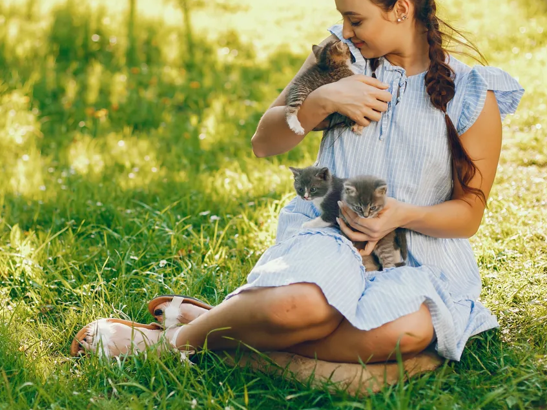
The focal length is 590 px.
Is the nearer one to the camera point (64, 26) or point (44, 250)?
point (44, 250)

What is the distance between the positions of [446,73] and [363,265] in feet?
2.80

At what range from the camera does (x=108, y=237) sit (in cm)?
371

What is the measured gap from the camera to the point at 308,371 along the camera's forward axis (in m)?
2.40

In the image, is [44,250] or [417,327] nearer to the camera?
[417,327]

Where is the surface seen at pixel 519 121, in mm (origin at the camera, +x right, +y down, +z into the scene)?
(2142, -737, 5273)

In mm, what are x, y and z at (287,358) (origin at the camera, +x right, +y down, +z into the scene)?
(55, 619, 2436)

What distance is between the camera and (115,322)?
107 inches

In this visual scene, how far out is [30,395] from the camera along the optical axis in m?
2.37

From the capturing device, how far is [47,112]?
5868 mm

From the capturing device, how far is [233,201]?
4.10 metres

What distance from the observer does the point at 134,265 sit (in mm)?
3396

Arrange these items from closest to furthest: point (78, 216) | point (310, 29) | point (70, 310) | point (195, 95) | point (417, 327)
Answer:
1. point (417, 327)
2. point (70, 310)
3. point (78, 216)
4. point (195, 95)
5. point (310, 29)

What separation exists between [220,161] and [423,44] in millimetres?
2603

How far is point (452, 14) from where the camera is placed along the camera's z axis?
9.09 metres

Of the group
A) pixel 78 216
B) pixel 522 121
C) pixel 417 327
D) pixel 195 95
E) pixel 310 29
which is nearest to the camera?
pixel 417 327

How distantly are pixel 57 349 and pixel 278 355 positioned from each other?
1.07 metres

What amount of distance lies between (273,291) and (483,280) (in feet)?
5.00

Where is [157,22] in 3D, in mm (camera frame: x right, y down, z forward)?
(-1745, -2734, 8691)

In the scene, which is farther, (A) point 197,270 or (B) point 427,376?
(A) point 197,270

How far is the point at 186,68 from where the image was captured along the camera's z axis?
24.9 feet

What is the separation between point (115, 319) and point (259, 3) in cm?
1133

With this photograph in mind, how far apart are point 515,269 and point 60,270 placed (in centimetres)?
250
